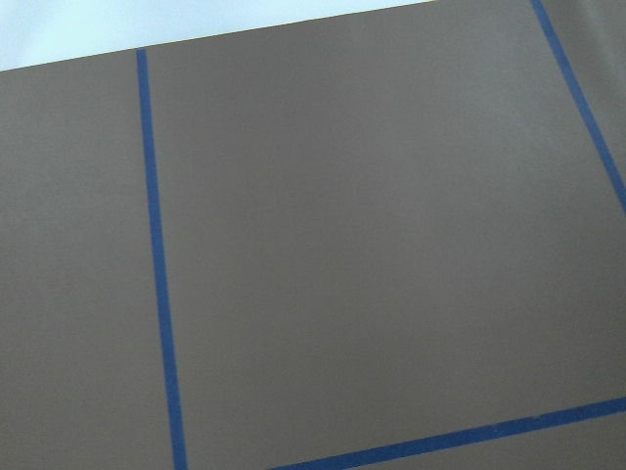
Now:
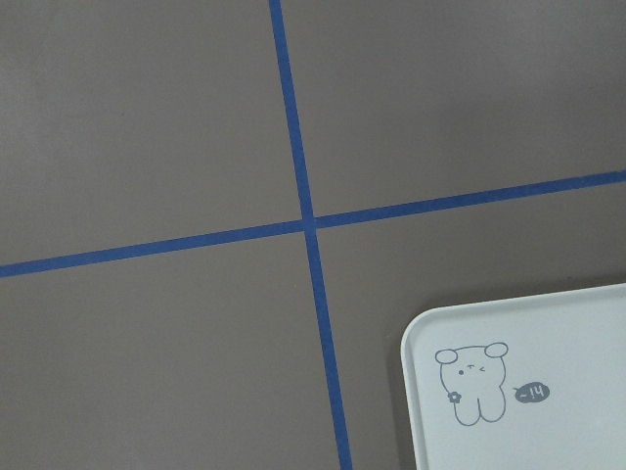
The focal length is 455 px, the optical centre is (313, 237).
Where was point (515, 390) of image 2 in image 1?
out of view
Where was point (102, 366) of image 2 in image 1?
out of view
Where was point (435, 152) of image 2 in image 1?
[318, 401]
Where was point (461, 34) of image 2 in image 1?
[343, 269]
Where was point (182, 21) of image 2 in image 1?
[59, 262]
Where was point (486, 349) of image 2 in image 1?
out of view
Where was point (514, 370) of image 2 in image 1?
out of view
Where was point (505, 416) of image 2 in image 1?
out of view
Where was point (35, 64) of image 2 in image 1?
out of view
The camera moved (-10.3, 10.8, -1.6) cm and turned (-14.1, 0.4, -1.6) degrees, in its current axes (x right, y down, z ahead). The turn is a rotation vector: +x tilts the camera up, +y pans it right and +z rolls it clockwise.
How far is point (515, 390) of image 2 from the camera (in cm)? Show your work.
In image 1: out of view, so can't triangulate
Depth ≈ 36.3 cm
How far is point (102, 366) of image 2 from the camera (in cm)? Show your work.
In image 1: out of view, so can't triangulate
Depth ≈ 37.1 cm
